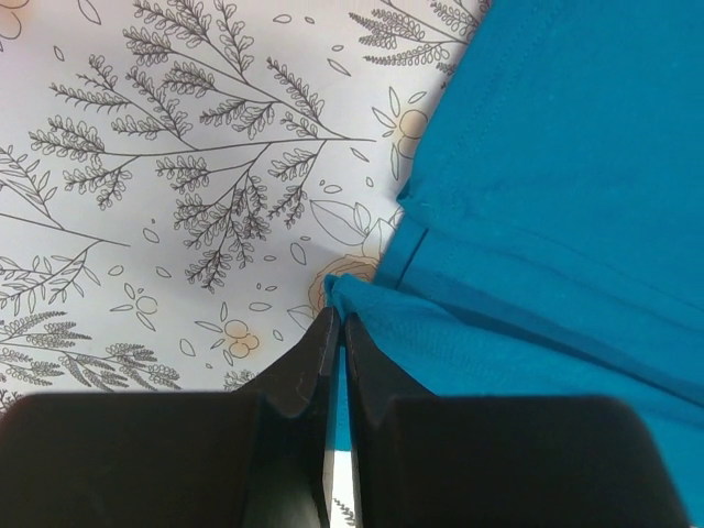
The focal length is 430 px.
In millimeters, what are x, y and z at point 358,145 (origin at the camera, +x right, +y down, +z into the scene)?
(5, -45, 158)

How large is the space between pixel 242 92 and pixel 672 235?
6.96 inches

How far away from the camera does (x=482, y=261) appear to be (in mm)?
173

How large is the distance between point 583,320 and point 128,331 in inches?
7.58

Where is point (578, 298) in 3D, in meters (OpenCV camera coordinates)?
(0.099, 0.013, 0.181)

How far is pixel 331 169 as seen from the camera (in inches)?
6.31

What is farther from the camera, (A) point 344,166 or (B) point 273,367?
(A) point 344,166

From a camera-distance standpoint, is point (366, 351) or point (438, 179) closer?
point (366, 351)

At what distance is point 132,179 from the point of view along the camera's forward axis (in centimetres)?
15.7

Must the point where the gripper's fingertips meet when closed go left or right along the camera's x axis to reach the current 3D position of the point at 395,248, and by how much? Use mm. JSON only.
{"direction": "right", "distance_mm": 22}

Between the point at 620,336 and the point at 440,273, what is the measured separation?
0.09m

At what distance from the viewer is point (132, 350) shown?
0.588 feet

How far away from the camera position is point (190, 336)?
179 millimetres

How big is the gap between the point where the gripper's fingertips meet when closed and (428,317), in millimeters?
43

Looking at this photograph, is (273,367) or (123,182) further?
(123,182)

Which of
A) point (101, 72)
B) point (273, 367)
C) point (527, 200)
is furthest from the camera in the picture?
point (527, 200)

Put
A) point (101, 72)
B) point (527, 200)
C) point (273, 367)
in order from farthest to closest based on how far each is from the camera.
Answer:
point (527, 200) → point (101, 72) → point (273, 367)

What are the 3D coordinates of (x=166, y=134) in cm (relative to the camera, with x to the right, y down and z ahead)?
(-6.3, -4.7, 15.3)

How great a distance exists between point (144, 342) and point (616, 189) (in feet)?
0.65

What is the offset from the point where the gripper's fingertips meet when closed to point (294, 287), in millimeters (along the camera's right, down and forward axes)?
(-18, -10, 25)

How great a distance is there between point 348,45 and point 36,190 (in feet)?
0.41

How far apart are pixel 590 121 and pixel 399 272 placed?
0.295ft

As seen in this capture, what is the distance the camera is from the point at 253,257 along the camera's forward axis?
16.9 centimetres

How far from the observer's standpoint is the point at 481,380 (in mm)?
188

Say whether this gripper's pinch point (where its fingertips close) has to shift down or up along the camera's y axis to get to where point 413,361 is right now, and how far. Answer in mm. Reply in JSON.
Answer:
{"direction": "down", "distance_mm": 21}

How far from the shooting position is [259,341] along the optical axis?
18.2 centimetres

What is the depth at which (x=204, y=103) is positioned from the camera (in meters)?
0.15
